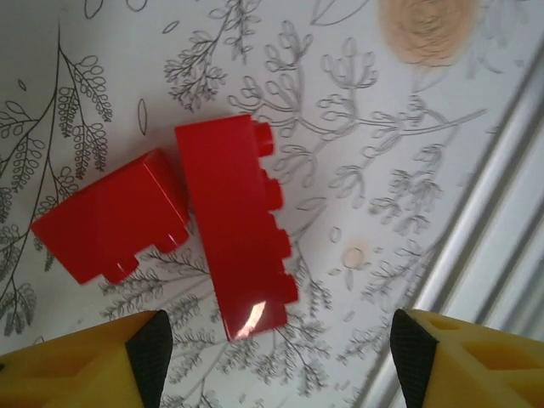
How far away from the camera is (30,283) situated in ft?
0.359

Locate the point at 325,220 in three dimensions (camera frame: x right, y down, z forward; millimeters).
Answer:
(20, 6, 129)

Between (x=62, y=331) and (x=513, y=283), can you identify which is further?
(x=513, y=283)

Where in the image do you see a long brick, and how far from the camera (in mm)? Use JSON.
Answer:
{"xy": [242, 229], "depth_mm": 90}

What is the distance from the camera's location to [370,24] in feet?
0.372

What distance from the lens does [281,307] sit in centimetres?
9.8

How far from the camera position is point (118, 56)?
3.87 inches

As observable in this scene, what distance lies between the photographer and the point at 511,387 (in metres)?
0.055

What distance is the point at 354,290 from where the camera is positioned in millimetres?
141

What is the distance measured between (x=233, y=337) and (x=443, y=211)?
0.102 metres

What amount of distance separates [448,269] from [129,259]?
0.135m

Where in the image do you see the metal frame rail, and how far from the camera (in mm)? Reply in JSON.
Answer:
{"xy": [493, 212], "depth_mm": 149}

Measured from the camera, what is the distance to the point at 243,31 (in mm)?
105

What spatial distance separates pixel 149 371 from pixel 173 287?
0.043m

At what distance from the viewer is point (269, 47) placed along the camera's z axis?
0.353ft

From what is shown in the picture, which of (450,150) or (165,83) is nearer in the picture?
(165,83)

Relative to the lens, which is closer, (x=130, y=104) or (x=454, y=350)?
(x=454, y=350)

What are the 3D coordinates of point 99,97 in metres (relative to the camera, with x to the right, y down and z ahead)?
(-0.053, -0.033, 0.100)

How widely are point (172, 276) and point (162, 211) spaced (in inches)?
1.78
